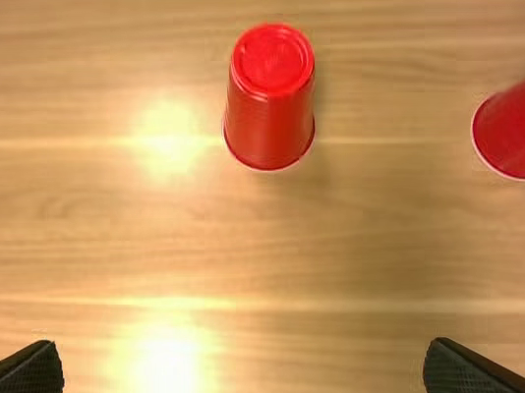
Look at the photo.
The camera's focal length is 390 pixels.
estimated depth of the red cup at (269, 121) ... 308 millimetres.
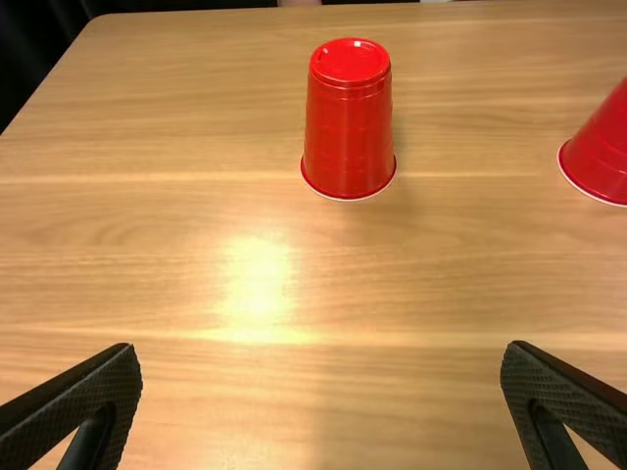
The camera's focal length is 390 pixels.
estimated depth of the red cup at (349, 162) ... 329 millimetres.
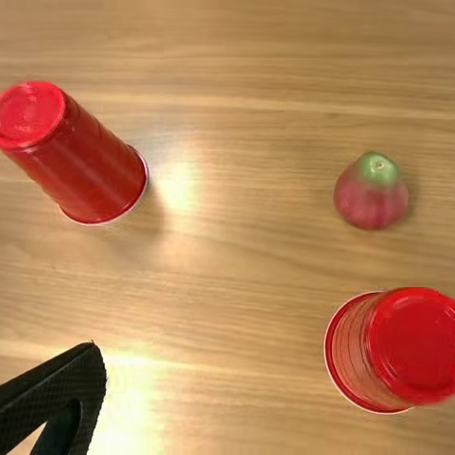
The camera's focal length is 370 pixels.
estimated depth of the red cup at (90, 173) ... 315 millimetres.
